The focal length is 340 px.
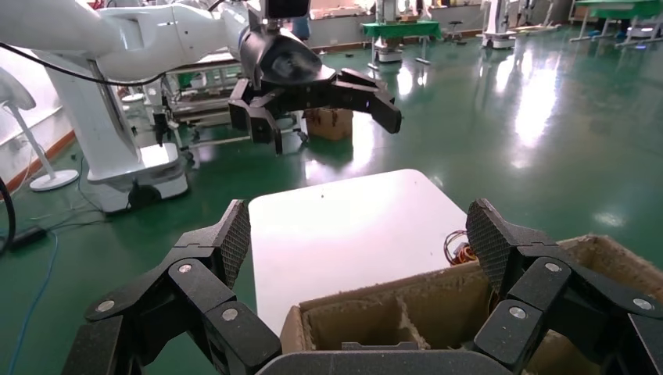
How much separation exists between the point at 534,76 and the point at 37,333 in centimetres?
540.1

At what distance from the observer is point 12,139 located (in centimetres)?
306.6

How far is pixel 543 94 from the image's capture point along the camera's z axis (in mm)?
3840

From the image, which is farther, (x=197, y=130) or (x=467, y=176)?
(x=197, y=130)

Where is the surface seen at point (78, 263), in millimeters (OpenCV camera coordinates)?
(-1557, 441, 2060)

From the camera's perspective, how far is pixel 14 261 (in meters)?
2.129

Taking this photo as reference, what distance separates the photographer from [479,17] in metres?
6.856

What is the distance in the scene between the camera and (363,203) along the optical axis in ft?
3.339

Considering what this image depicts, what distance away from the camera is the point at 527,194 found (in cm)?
224.4

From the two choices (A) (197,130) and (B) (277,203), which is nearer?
(B) (277,203)

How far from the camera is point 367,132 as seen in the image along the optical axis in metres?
3.358

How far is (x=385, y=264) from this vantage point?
0.799m

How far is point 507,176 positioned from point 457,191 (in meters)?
0.436

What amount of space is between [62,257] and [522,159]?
3.277 meters

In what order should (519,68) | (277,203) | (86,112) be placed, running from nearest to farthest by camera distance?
(277,203)
(86,112)
(519,68)

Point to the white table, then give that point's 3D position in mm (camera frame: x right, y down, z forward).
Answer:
(351, 227), at (48, 98, 926)

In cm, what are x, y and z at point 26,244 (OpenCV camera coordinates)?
(-205.5, 35.8, 225.6)

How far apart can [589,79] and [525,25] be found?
2.978m
